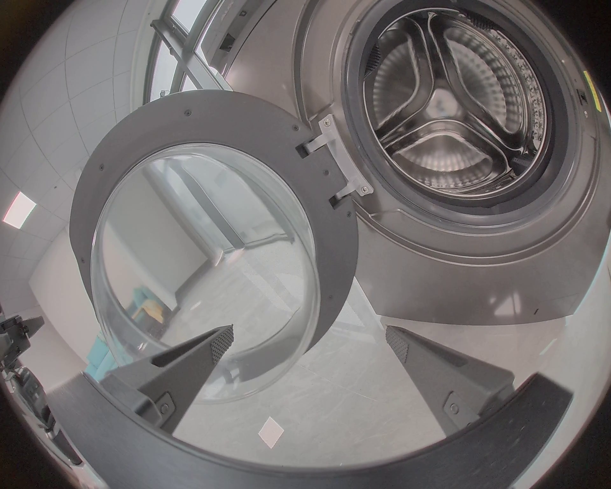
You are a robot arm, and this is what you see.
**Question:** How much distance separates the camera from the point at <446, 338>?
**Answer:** About 30 cm from the camera.

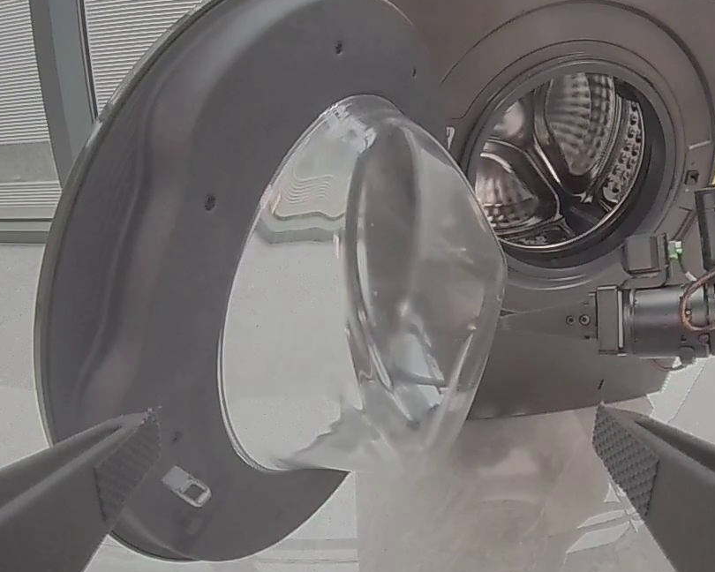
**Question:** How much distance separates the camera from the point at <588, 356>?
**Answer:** About 73 cm from the camera.

